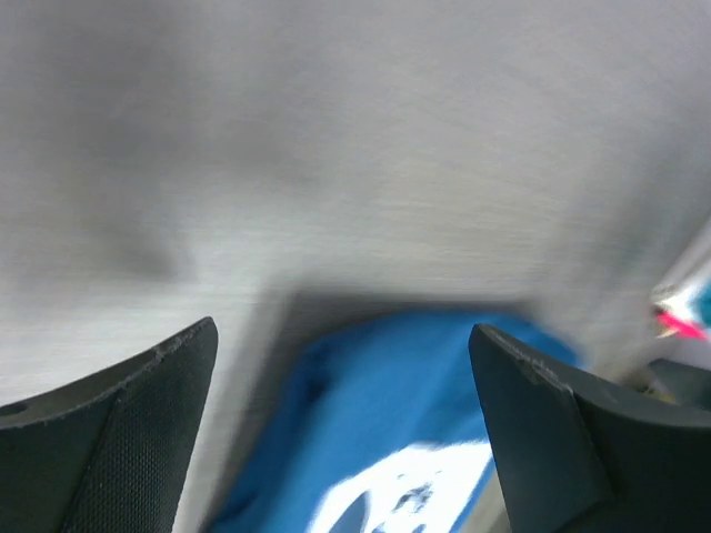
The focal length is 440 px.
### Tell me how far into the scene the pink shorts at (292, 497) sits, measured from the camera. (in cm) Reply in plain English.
I don't see any pink shorts in this image.

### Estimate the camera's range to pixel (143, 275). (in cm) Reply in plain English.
From the lens, pixel (143, 275) is about 14.8 cm away.

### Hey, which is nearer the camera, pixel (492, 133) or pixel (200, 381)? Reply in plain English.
Of pixel (492, 133) and pixel (200, 381), the one in front from the camera's view is pixel (200, 381).

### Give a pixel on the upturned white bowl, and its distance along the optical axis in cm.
I can't tell, because I don't see any upturned white bowl.

